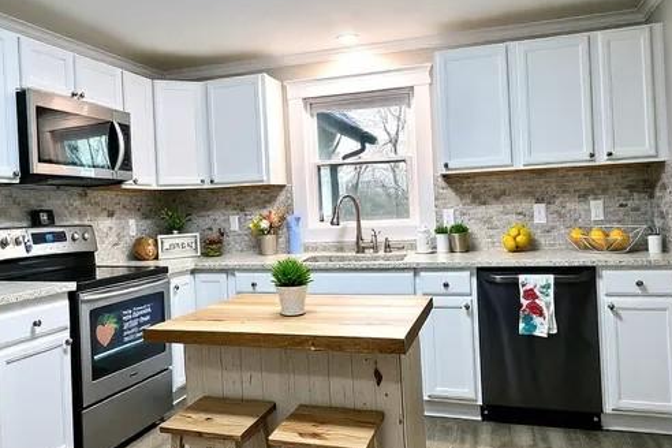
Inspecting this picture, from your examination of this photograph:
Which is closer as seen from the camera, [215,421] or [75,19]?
[215,421]

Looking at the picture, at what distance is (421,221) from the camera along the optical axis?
370cm

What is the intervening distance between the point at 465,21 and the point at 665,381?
7.58 ft

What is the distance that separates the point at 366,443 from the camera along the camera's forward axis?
153 cm

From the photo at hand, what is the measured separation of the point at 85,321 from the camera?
8.37 feet

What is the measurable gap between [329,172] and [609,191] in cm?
188

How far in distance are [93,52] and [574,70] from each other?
3034mm

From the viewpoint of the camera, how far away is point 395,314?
71.5 inches

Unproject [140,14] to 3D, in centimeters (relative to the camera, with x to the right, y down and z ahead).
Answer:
(-110, -118, 288)

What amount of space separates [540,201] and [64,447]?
3048 mm

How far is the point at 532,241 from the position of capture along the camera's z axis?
136 inches

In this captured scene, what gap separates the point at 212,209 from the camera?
13.6 feet

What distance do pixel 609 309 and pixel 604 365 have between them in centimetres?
30

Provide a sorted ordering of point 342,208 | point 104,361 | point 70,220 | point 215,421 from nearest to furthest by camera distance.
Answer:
point 215,421, point 104,361, point 70,220, point 342,208

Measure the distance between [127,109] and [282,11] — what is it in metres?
1.24

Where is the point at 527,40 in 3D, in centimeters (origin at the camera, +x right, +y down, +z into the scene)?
(119, -114, 326)

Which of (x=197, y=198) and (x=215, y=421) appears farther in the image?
(x=197, y=198)

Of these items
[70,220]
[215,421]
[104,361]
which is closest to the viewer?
[215,421]

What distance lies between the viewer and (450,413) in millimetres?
3144

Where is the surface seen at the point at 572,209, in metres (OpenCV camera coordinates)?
(1.52, -0.09, 3.41)

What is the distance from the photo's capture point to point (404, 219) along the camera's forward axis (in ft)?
12.4

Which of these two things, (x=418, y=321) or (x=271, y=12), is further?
(x=271, y=12)

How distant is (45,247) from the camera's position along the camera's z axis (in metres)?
2.95
